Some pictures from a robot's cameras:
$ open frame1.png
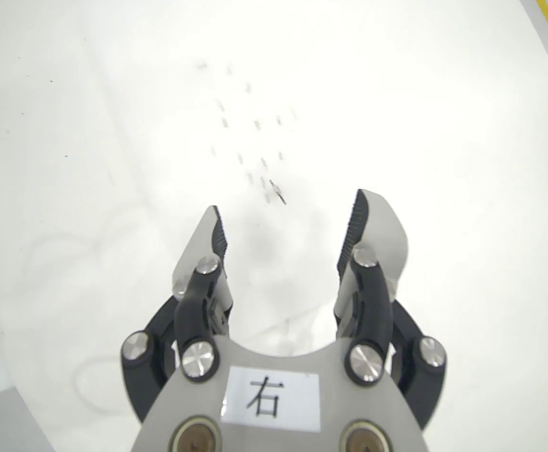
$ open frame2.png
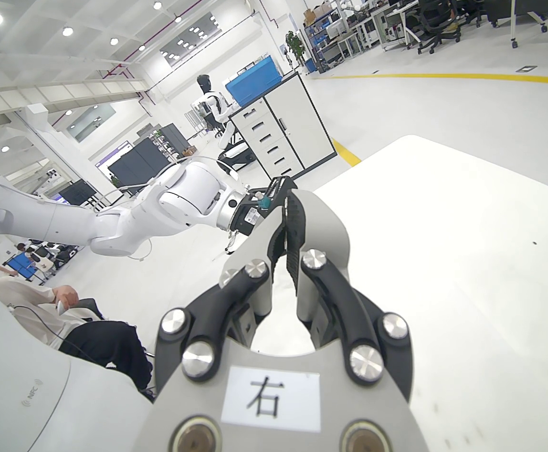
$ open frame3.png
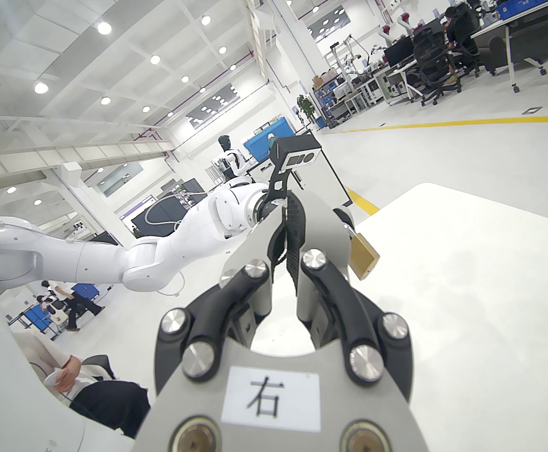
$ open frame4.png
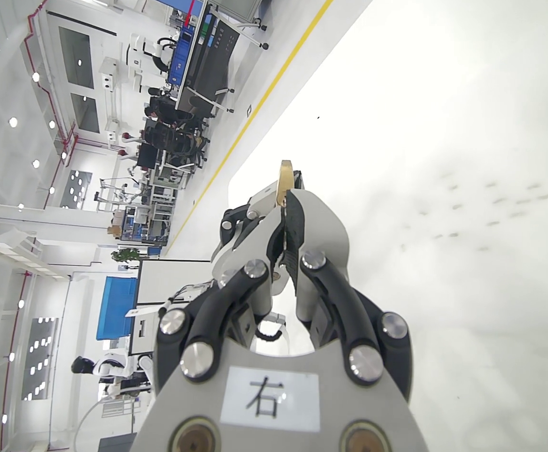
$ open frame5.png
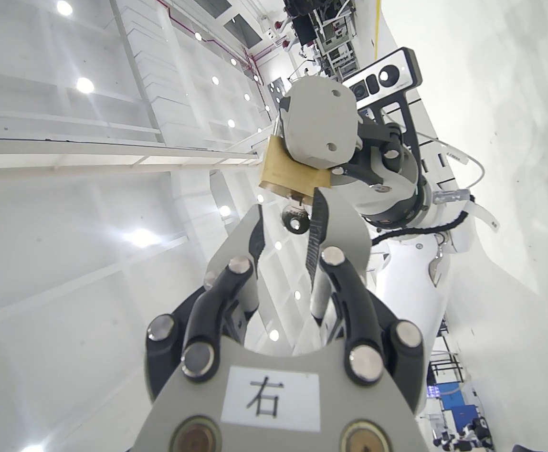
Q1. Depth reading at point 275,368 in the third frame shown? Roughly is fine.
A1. ~69 mm

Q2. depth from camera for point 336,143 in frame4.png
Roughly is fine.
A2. ~322 mm

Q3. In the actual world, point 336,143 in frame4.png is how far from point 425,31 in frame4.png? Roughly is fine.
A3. ~156 mm

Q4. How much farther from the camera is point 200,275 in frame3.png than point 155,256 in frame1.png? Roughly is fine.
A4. 3276 mm

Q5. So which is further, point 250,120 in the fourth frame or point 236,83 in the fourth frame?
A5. point 236,83 in the fourth frame

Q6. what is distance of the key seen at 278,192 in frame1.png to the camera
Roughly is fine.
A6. ~176 mm

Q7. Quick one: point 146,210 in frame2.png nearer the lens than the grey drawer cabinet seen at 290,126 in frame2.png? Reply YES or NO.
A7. YES

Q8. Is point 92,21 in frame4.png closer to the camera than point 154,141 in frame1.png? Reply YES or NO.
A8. NO

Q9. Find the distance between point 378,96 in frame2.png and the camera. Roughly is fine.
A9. ~2952 mm

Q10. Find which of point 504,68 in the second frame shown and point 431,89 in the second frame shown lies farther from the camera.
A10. point 431,89 in the second frame shown

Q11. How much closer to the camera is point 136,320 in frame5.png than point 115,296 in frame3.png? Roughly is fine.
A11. 2366 mm

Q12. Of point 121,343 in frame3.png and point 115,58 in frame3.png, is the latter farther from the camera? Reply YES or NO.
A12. YES

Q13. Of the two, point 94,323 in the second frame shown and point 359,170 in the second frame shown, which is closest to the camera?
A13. point 359,170 in the second frame shown

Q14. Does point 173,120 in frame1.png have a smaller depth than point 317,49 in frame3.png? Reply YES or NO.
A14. YES

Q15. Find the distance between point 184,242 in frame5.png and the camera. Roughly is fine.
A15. ~4020 mm

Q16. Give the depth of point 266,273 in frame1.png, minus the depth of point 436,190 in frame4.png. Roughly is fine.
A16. -30 mm

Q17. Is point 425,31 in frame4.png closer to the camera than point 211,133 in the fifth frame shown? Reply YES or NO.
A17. YES

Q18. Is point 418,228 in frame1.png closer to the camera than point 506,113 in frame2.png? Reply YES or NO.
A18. YES

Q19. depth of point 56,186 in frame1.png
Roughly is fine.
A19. ~172 mm

